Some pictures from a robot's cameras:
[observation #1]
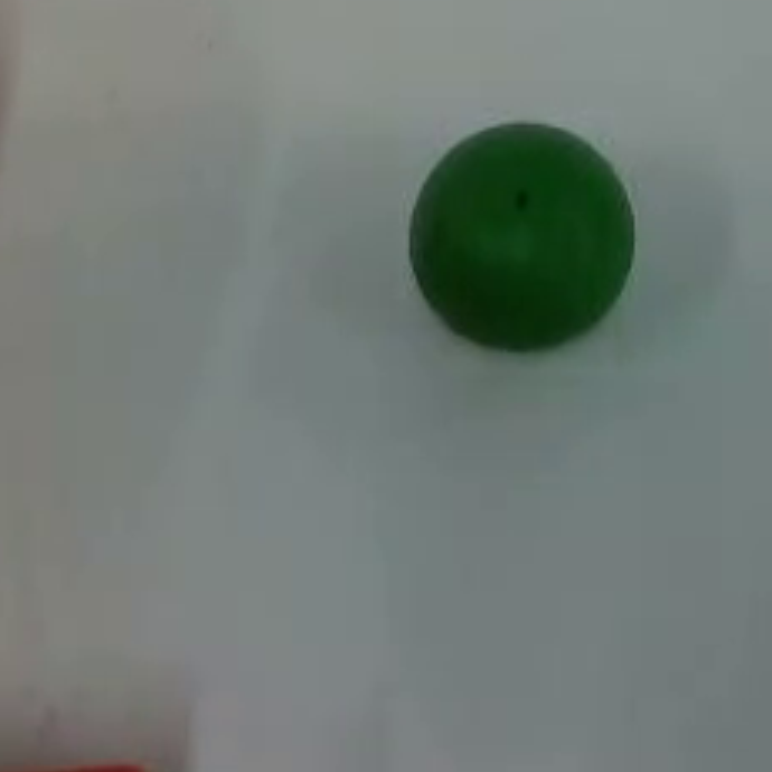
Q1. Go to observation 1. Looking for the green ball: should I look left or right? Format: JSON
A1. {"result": "right"}

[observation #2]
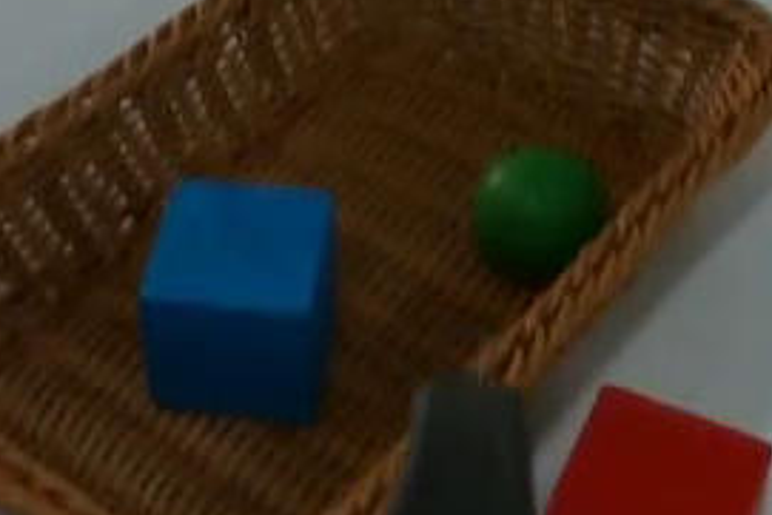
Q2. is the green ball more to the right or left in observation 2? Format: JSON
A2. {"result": "right"}

